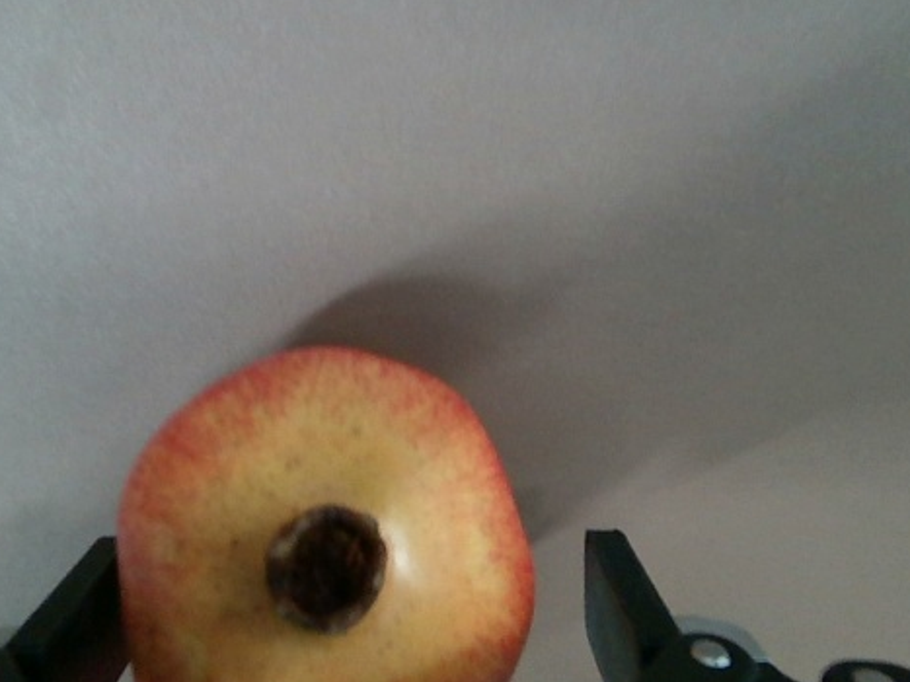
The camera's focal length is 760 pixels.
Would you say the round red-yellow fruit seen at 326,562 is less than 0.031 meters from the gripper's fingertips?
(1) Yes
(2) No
(2)
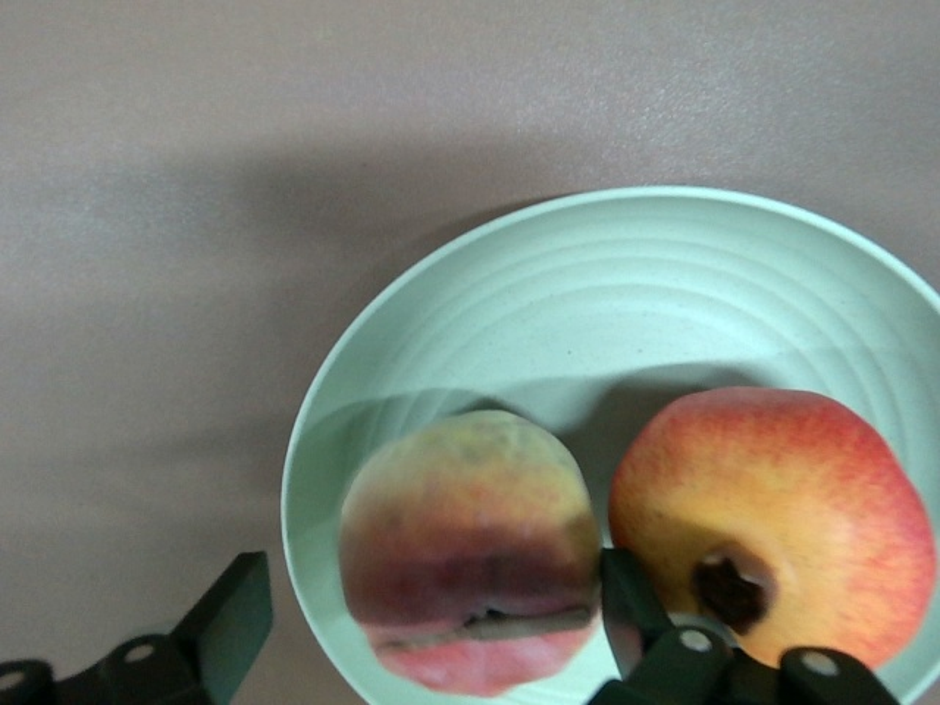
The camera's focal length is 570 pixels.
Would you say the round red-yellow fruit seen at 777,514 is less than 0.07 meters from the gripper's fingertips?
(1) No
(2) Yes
(1)
